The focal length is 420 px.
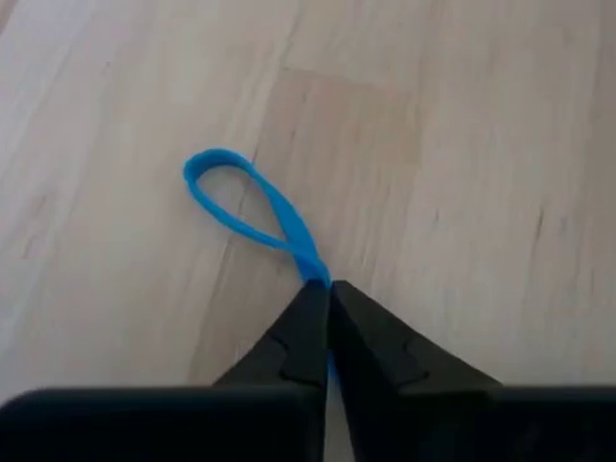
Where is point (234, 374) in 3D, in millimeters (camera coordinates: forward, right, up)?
(60, -11, -21)

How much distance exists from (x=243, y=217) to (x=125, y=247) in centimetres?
3.0

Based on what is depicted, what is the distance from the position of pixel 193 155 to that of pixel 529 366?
94 mm

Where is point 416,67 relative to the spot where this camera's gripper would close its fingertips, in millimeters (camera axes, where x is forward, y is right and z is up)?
(2, 22, 61)

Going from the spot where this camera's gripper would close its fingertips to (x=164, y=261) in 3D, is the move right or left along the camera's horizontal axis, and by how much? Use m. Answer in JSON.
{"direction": "left", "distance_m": 0.041}

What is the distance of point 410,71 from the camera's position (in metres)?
0.111

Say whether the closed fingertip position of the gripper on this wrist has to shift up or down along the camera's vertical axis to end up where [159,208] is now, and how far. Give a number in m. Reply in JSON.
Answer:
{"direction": "up", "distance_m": 0.023}

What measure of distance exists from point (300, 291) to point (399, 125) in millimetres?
50

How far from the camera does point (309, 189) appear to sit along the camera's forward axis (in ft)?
0.341

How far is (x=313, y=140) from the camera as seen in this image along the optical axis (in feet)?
0.350

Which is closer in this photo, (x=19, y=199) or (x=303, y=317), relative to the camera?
(x=303, y=317)

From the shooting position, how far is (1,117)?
107 mm

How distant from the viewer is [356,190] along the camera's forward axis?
104 millimetres

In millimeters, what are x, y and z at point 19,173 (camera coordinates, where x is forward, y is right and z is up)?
(104, -74, 15)

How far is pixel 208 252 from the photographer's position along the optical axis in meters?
0.100

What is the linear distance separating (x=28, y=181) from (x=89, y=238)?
2.3 cm

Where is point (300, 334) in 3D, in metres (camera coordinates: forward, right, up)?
(0.074, -0.001, -0.018)

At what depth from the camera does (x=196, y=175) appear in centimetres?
10.5

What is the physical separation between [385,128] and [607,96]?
5.9cm

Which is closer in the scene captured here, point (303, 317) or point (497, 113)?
point (303, 317)

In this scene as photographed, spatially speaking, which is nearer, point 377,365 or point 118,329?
point 377,365

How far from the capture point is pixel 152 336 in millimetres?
96

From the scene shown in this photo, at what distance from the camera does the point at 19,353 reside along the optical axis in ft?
0.311

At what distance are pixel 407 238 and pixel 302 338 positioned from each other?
0.042 metres

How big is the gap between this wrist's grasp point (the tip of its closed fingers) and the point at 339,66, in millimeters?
62
